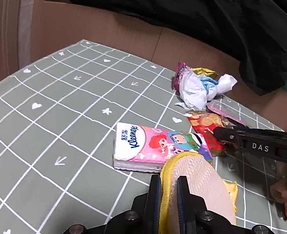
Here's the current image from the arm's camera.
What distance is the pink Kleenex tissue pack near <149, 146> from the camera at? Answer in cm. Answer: About 18.0 centimetres.
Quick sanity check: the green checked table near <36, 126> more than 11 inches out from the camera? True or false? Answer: false
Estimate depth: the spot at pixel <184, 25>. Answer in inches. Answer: 13.4 inches, roughly.
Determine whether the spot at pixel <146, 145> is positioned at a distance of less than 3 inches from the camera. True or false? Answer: false
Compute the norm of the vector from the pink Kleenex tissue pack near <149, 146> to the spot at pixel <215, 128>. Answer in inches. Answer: The distance is about 4.6 inches.
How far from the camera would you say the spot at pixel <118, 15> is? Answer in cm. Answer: Roughly 39.5 centimetres.
